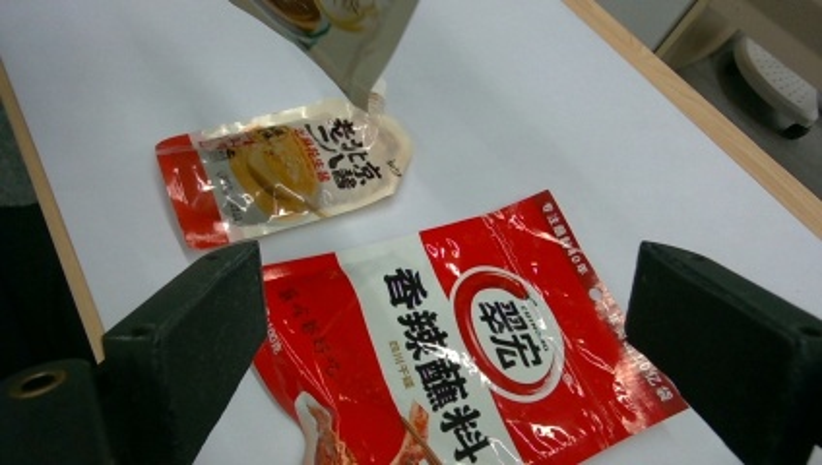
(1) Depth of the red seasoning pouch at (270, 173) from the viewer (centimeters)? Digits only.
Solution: 25.5
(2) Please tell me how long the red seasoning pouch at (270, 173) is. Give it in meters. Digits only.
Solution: 0.157
